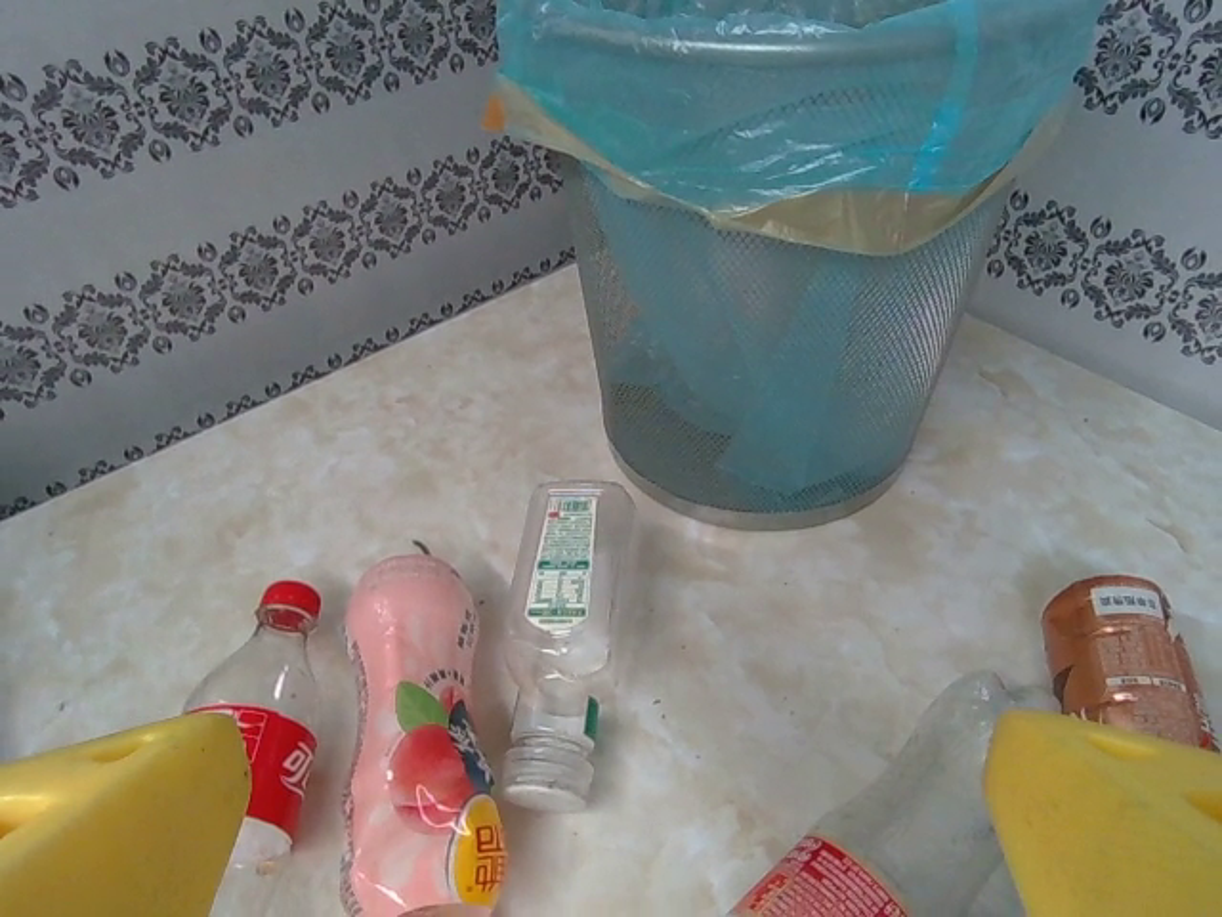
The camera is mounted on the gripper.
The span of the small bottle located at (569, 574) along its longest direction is 6.4 inches.
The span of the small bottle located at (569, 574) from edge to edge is 1.9 inches.
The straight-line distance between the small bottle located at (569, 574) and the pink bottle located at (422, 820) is 5.2 inches.
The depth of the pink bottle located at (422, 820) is 11.4 inches.
